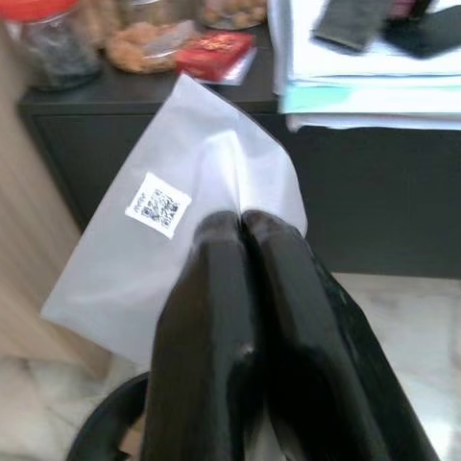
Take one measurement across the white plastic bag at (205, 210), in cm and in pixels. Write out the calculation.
True size ≈ 8.3 cm
Edge pixels: (114, 353), (259, 128)
Size in pixels = √((259 − 114)² + (353 − 128)²) = 268 px
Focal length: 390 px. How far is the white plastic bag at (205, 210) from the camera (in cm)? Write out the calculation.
Depth = focal length × true size ÷ size in pixels = 390 × 8.3 ÷ 268 = 12.1 cm
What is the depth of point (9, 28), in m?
0.46
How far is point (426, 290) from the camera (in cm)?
86.5
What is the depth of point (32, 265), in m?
0.57
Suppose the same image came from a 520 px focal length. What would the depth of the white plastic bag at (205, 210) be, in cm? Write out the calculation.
Depth = focal length × true size ÷ size in pixels = 520 × 8.3 ÷ 268 = 16.1 cm
